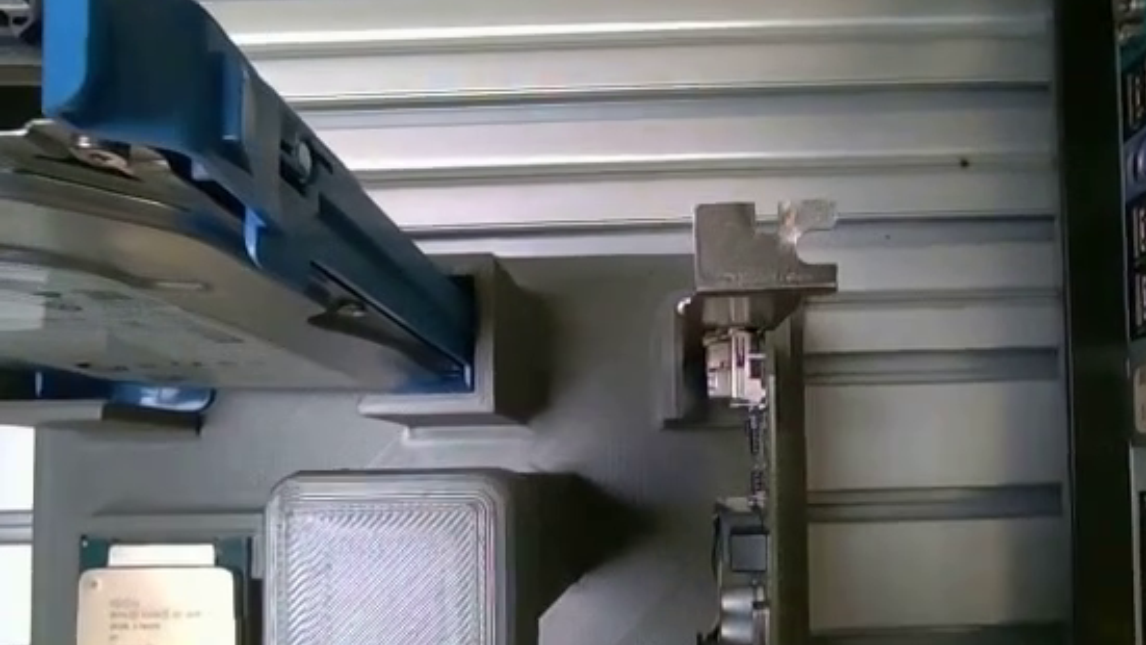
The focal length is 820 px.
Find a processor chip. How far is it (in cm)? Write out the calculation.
Location: (154, 625)
Edges: (77, 640), (236, 640)
Size in the image = 236 − 77 = 159 px
Actual size ≈ 4.2 cm
Distance = focal length × actual size ÷ size in the image = 820 × 4.2 ÷ 159 = 21.7 cm
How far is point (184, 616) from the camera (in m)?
0.213
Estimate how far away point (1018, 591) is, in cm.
23.4
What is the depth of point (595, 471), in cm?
23.1
